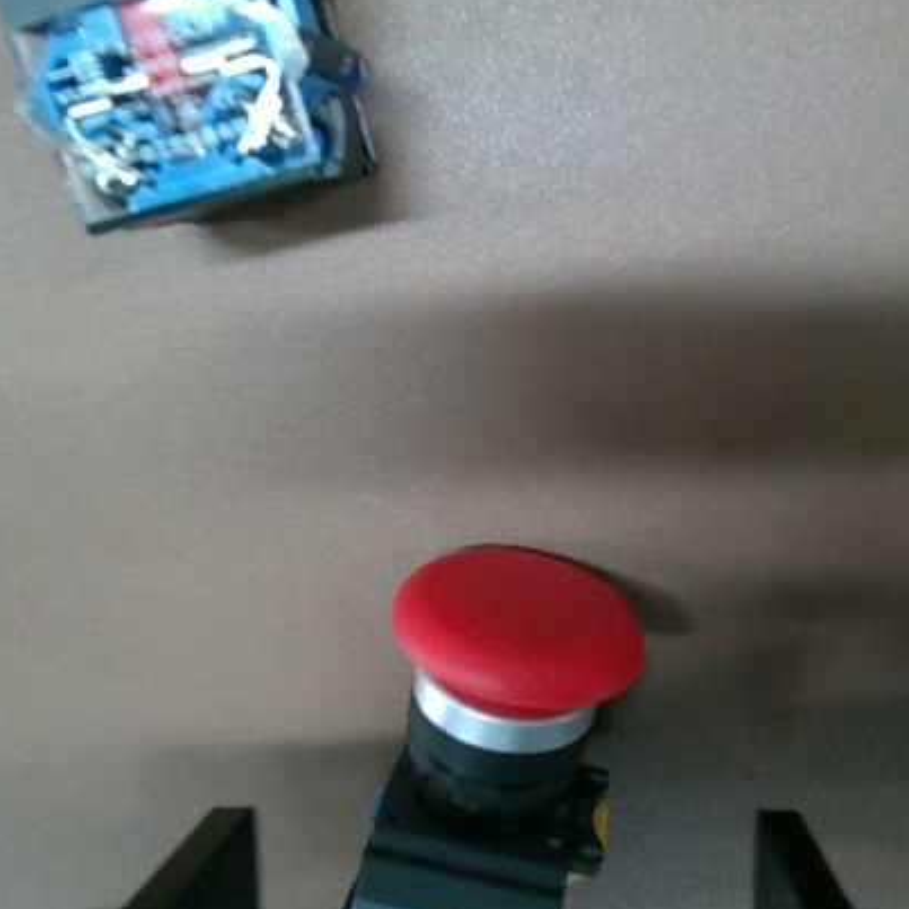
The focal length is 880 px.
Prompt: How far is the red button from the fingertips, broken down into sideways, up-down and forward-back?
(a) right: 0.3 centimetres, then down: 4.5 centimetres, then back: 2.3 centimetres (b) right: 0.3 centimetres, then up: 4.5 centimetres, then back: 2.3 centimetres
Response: b

